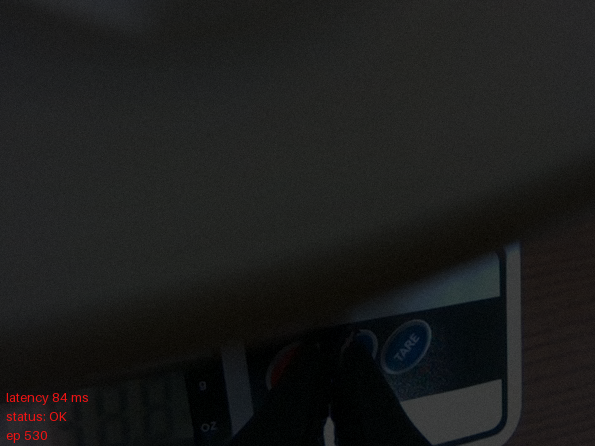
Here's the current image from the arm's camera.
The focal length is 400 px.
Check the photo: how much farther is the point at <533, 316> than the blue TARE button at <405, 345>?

2.4 cm

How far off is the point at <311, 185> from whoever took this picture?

10.5 cm

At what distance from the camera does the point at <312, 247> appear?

10.4 cm

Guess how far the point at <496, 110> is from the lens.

12.1 cm

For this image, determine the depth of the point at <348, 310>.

9.8 cm

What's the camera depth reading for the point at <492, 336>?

10.3 cm

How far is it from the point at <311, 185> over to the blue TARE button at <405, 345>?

4.7 cm

